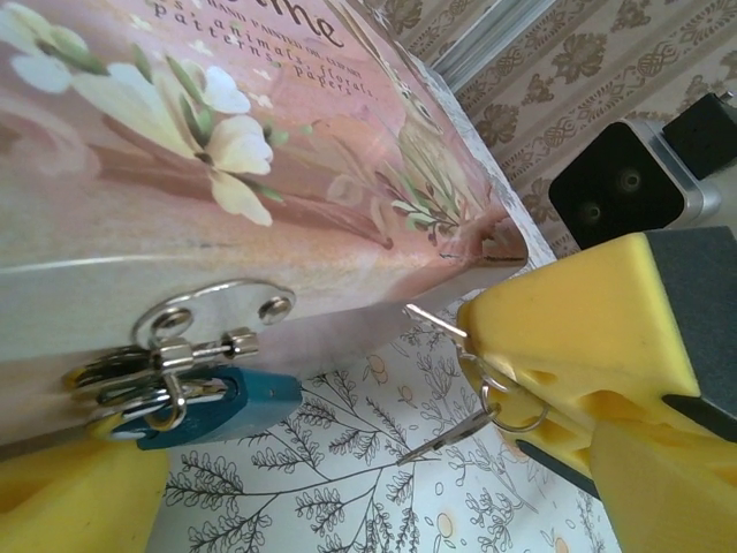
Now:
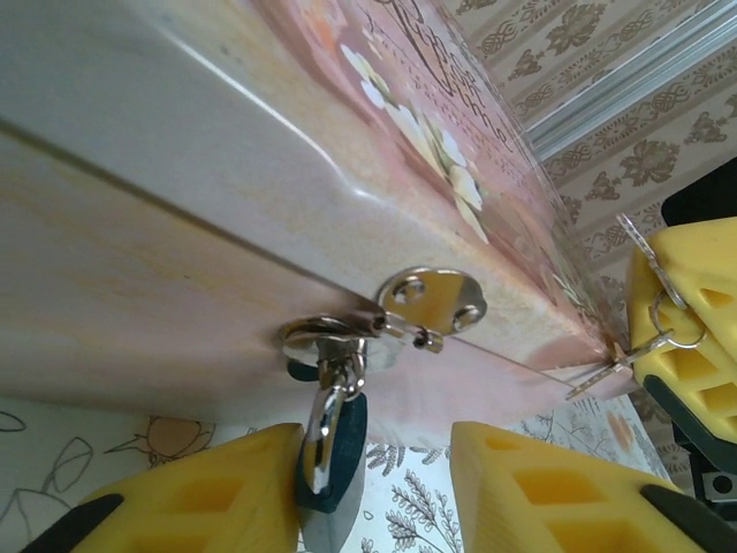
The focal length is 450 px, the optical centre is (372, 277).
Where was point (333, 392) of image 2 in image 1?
moved
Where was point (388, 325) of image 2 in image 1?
moved
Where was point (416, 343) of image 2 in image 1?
moved
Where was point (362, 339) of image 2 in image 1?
moved
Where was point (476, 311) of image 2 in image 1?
moved
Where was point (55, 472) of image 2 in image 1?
out of view
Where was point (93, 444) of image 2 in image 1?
out of view
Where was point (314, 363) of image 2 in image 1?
moved
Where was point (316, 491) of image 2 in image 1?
moved
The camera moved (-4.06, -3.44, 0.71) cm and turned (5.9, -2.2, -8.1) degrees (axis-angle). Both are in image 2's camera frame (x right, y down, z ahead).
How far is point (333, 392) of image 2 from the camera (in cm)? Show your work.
In image 1: it moved, so can't triangulate
Estimated depth: about 7.2 cm
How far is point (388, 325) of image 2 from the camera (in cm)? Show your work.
In image 1: it moved, so can't triangulate
Estimated depth: about 7.0 cm
